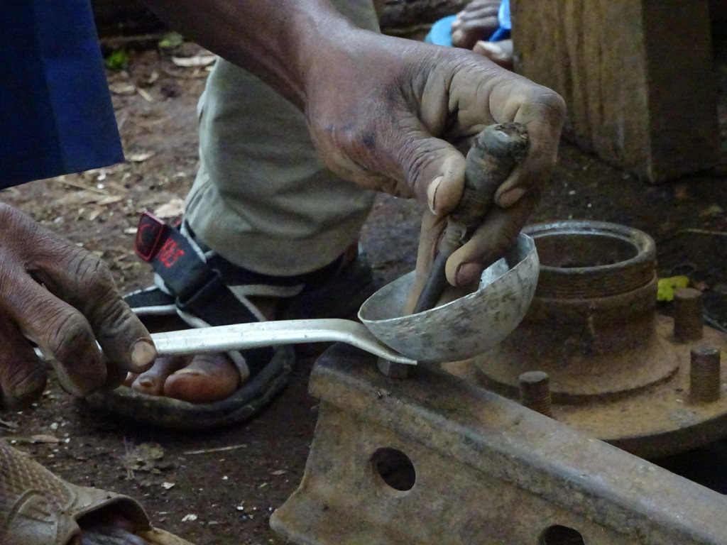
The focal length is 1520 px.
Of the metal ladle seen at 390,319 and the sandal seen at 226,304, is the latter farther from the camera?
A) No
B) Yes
B
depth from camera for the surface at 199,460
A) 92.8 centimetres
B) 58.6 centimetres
A
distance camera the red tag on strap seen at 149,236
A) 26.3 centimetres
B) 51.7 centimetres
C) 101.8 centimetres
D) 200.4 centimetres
C
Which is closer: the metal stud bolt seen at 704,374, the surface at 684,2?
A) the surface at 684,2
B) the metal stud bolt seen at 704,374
B
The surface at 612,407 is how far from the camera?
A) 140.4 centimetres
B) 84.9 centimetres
B
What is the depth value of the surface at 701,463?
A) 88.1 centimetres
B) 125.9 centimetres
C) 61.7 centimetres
A
